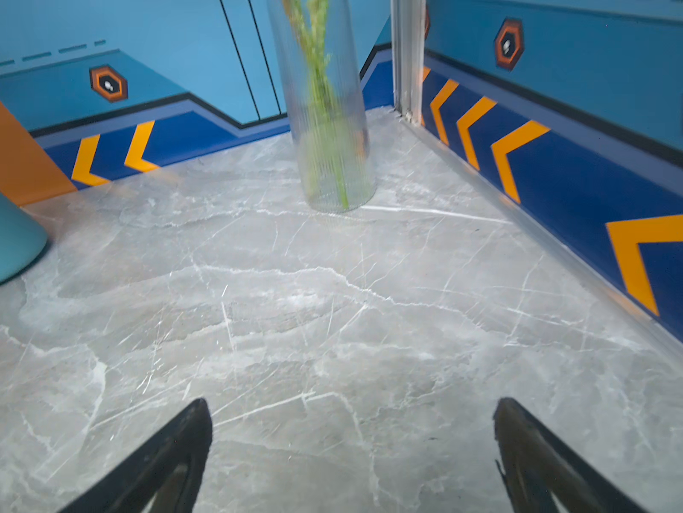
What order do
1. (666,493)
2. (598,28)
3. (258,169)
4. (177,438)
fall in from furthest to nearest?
(258,169), (598,28), (666,493), (177,438)

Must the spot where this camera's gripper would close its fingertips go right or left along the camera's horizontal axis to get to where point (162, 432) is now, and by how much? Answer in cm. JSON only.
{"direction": "left", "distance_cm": 5.1}

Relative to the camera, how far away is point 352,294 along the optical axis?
245mm

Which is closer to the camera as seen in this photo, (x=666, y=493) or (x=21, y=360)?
(x=666, y=493)

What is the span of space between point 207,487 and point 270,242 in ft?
0.633

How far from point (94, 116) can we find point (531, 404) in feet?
2.043

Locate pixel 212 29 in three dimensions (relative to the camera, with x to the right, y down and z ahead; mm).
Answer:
(-185, -307, 411)

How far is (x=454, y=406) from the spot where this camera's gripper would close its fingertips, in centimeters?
11.3

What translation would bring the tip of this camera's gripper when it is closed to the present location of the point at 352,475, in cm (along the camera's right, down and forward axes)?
(0.4, 6.7, 6.8)

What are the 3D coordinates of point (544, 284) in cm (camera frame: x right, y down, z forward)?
(16.0, 2.0, 22.0)

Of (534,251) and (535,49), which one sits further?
(535,49)

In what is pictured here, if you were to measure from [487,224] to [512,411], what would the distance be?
0.731 ft

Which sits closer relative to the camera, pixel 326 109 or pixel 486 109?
pixel 326 109

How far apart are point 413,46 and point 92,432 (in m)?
0.579

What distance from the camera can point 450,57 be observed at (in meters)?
0.399

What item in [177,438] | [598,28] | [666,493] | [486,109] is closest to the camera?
[177,438]

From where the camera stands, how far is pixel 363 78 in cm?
50.3

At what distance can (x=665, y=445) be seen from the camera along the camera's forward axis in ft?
0.486

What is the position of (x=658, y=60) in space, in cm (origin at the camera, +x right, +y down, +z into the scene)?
(21.8, -12.6, 18.5)

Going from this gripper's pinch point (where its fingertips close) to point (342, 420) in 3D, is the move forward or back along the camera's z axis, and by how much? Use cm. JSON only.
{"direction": "forward", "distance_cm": 8.8}

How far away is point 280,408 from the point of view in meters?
0.194

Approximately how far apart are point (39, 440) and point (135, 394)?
2.42 inches

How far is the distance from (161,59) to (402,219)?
0.416 m

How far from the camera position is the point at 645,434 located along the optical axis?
0.153 meters

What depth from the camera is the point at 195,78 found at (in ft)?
1.454

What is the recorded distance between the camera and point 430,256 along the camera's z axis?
0.846 feet

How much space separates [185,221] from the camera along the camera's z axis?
1.166ft
